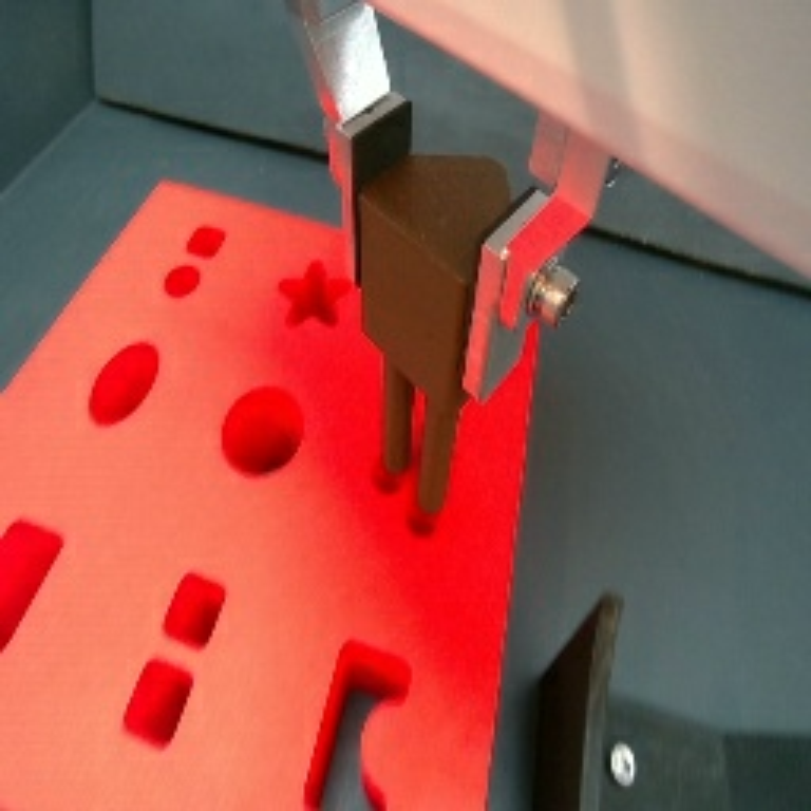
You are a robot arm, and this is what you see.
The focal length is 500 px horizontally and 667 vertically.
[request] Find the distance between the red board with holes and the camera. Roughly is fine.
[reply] 0.19 m
